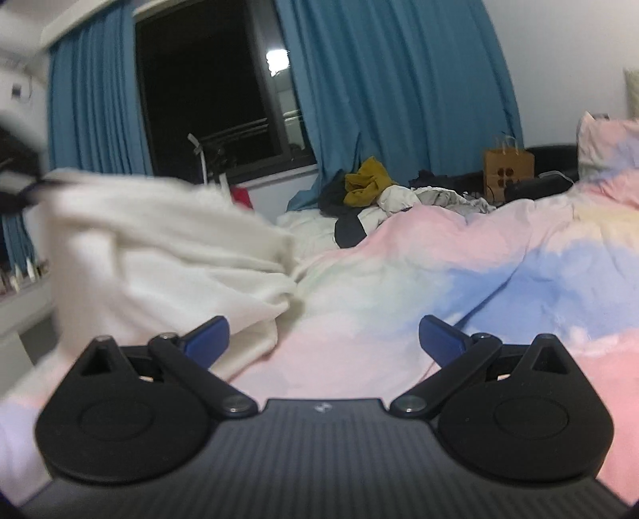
What is the distance between the surface at <526, 265> and the pastel pink-and-blue duvet located at <439, 256>, measured point to point? Report lengths in meters.
0.15 m

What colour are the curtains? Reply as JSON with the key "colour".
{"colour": "blue"}

Could you estimate how far the surface at <474, 159> is from the camera? Report lengths in meters.
1.61 m

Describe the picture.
A black two-fingered gripper faces a bed with pastel bedding, a blurry white cloth on the left, a pile of clothes, and a curtained window behind.

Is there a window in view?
Yes, there is a dark window behind the bed.

